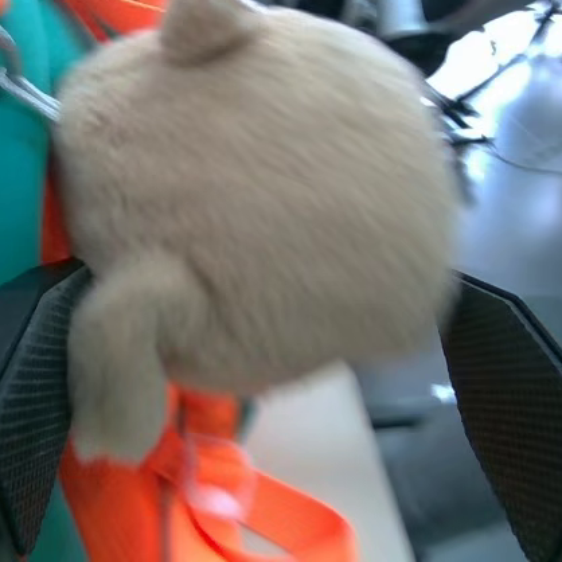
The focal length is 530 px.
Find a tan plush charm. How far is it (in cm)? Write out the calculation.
Position in the image: (254, 184)
Endpoints: (69, 223), (460, 201)
Size in the image = sqrt((460 - 69)**2 + (223 - 201)**2) = 392 px
Physical size ~ 6.6 cm
Depth = focal length * physical size / size in the image = 530 * 6.6 / 392 = 8.9 cm
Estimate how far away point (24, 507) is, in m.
0.066
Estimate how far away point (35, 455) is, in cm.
6.8
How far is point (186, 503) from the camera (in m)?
0.227
